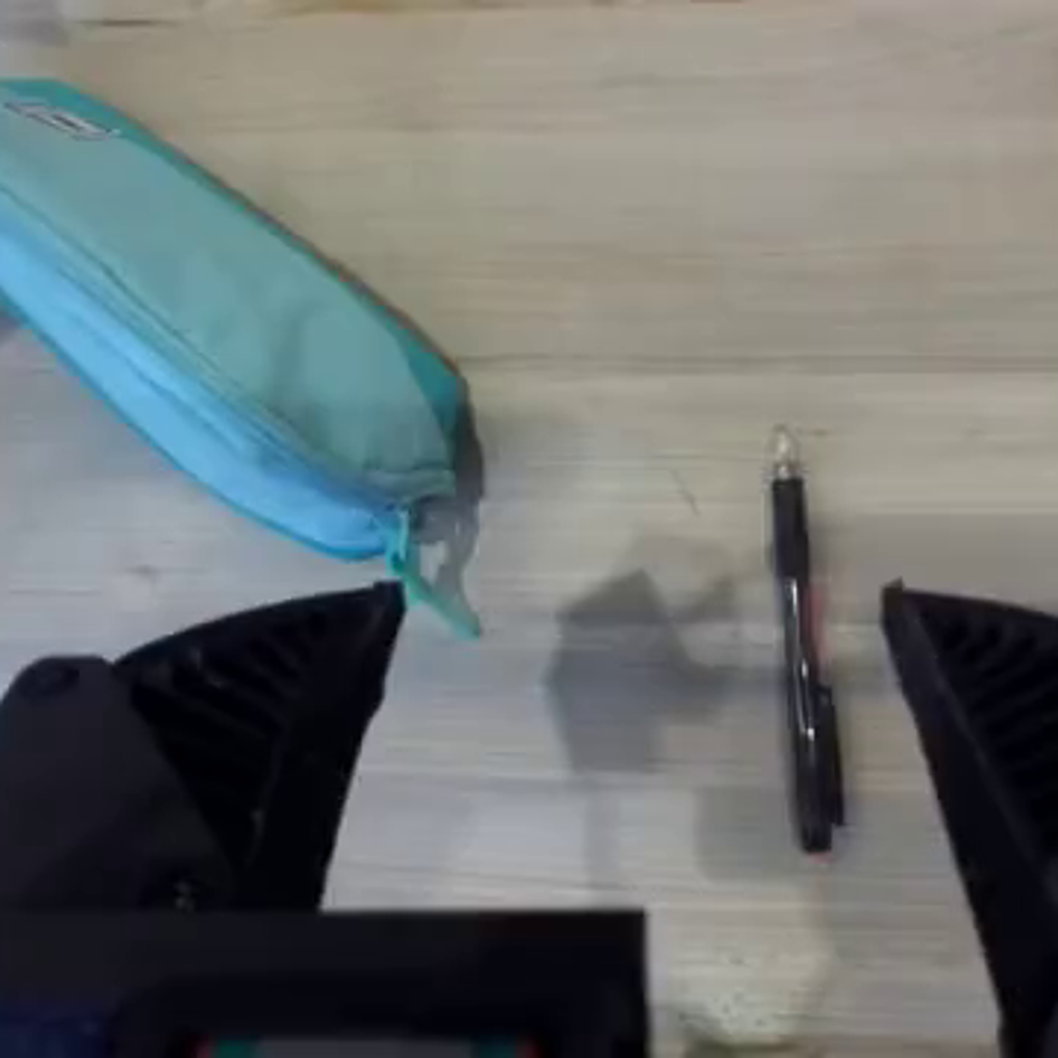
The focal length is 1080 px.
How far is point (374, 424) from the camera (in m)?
0.335
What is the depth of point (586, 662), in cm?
38.4
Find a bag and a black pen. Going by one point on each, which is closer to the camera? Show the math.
Bag: pixel (263, 371), depth ≈ 31.5 cm
Black pen: pixel (806, 692), depth ≈ 36.9 cm
Comparison: 31.5 < 36.9
Closer: bag
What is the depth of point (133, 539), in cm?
40.2
